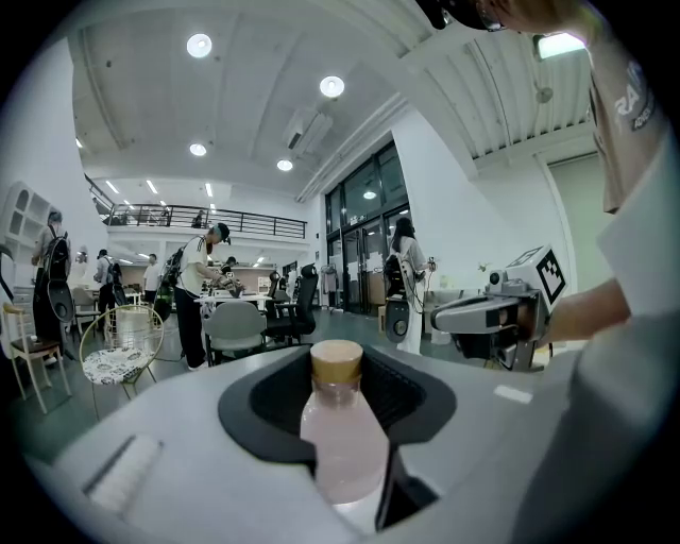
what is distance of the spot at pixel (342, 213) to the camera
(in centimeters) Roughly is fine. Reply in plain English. The distance from the camera to the spot at pixel (342, 213) is 529 centimeters.
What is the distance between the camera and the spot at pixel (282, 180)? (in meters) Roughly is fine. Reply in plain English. The camera is separated from the spot at pixel (282, 180) by 5.68 meters.
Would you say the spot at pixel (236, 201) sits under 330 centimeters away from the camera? Nope.
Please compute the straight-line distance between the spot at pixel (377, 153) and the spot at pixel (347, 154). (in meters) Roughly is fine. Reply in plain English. distance from the spot at pixel (377, 153) to the spot at pixel (347, 154) is roughly 0.95 meters
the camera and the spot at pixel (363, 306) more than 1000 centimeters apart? Nope.
